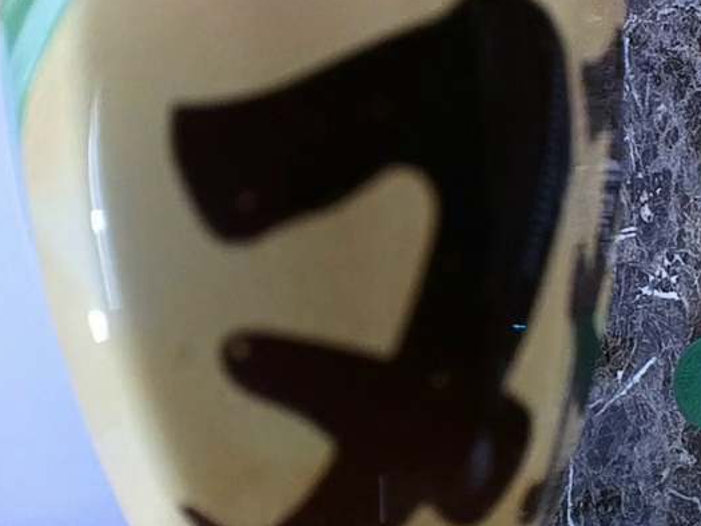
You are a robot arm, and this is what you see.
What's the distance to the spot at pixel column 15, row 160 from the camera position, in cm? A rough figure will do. 50
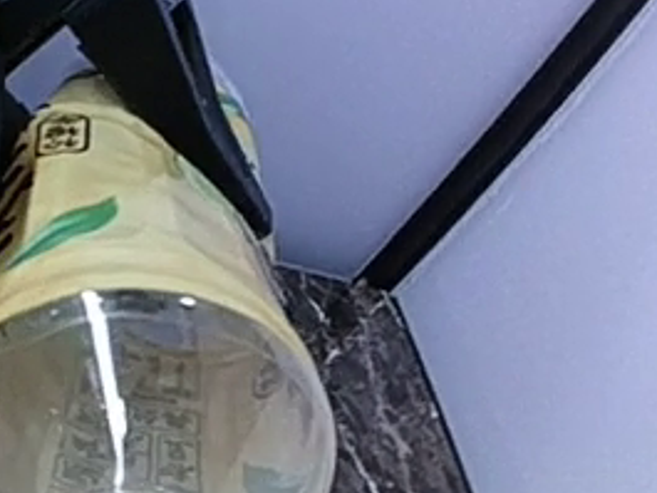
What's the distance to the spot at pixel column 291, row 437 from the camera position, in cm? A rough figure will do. 11
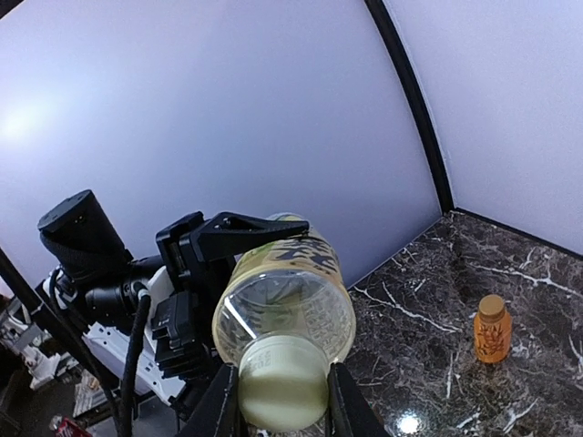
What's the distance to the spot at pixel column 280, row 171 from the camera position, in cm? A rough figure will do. 64
